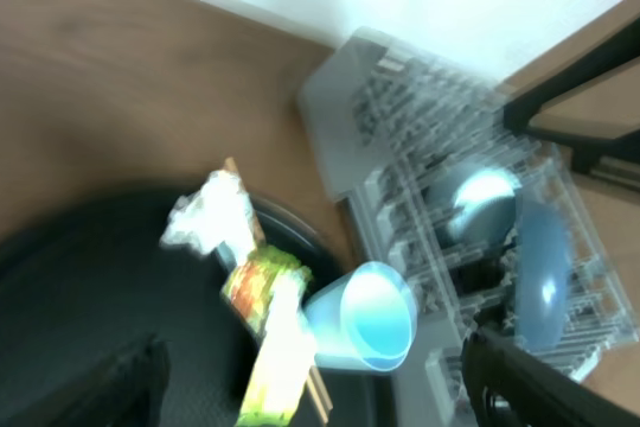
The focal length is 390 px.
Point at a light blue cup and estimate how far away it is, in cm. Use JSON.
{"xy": [359, 312], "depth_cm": 35.4}
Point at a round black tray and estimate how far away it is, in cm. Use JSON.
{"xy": [78, 286], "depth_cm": 26.1}
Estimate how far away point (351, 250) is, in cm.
44.1
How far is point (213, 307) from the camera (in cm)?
31.3
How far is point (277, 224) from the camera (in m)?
0.371
